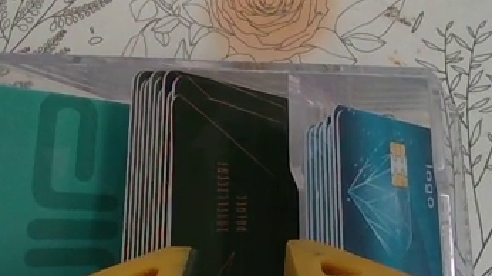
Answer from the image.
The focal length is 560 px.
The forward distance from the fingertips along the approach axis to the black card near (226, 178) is 3.0 centimetres.
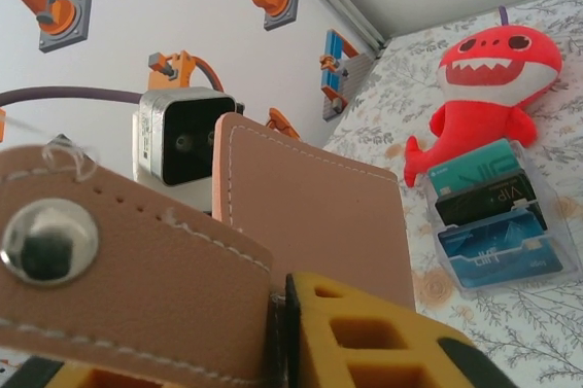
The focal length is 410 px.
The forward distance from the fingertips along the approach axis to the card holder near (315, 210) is 3.0 centimetres.
